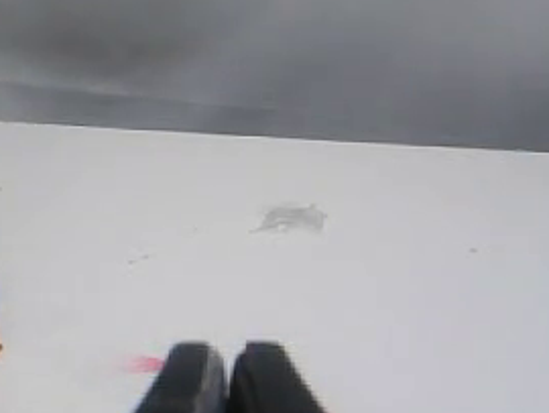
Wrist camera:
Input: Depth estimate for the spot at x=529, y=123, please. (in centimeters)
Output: About 85.8 centimeters from the camera.
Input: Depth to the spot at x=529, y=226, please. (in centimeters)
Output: It's roughly 62.6 centimeters from the lens.
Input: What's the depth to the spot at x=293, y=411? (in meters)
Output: Somewhere near 0.104 meters.
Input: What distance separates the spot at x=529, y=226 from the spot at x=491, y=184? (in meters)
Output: ~0.062 meters
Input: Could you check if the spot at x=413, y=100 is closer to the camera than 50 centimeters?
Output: No.
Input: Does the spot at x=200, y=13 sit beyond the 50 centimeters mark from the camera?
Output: Yes.
